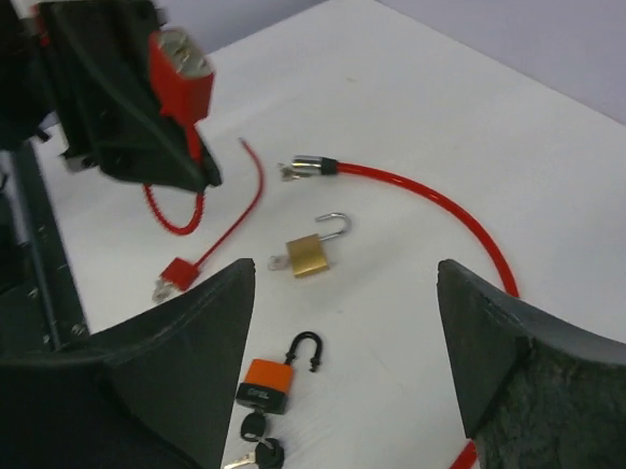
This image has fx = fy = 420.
How far does the arm still need to advance before the fingertips are even with the lock at (x=264, y=391)?
A: 2.4 cm
B: 4.1 cm
B

Distance the end effector must still advance to draw level with the brass padlock at (x=307, y=258)?
A: 9.0 cm
B: 18.8 cm
B

Could you work out how far sideways the hand has to go to line up with the lock at (x=264, y=391)?
A: 7.6 cm right
B: 7.6 cm left
B

From the wrist camera view, is the brass padlock at (x=307, y=258) on the gripper's left side?
A: No
B: Yes
B

